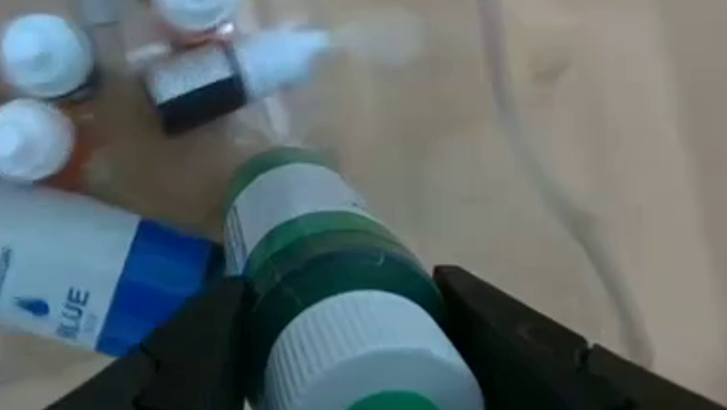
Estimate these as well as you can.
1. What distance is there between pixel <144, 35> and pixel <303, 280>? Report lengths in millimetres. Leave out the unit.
106
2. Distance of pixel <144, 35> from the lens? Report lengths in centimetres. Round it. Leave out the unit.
16
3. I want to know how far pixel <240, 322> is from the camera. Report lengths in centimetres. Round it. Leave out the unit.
8
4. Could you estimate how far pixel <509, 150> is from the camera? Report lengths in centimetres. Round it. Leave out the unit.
21
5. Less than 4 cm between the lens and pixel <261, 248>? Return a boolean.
False
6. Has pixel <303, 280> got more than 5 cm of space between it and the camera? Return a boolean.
True
